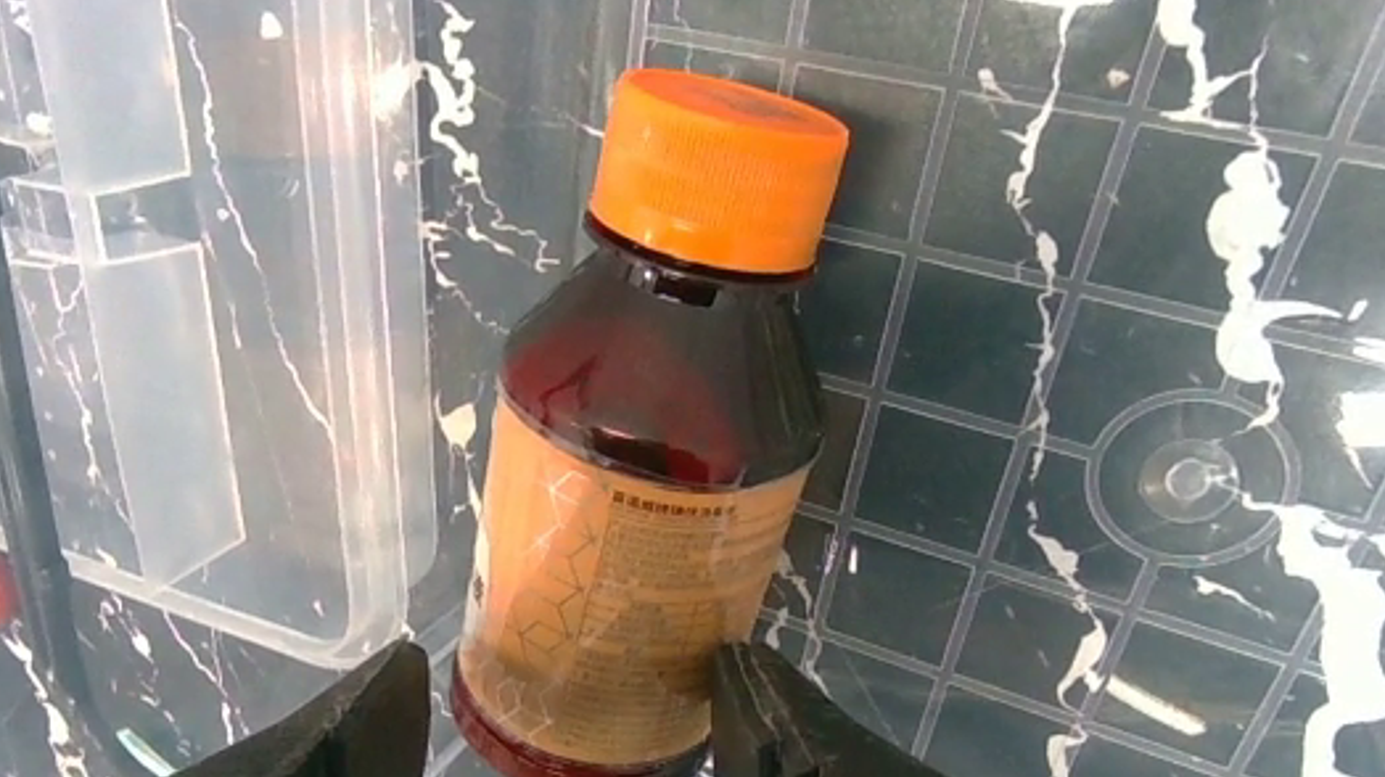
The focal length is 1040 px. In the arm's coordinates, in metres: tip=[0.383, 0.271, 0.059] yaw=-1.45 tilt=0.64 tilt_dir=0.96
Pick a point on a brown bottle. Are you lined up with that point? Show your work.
Brown bottle: pixel (633, 532)
Spot straight below the gripper: (569, 660)
Offset right in the picture: about 0.011 m
Offset up in the picture: about 0.025 m
Picture right, in the arm's axes = (cos(yaw), sin(yaw)) = (cos(-1.45), sin(-1.45)) = (0.121, -0.993)
Picture up, in the arm's axes = (-sin(yaw), cos(yaw)) = (0.993, 0.121)
Move = offset right * picture right + offset up * picture up = 0.011 * (0.121, -0.993) + 0.025 * (0.993, 0.121) = (0.026, -0.008) m
New position = tip + move = (0.383, 0.271) + (0.026, -0.008) = (0.409, 0.263) m
Distance to move = sqrt(0.026^2 + (-0.008)^2) = 0.027 m
Lined up (within 0.02 m)? 0.027 >= 0.02, so no
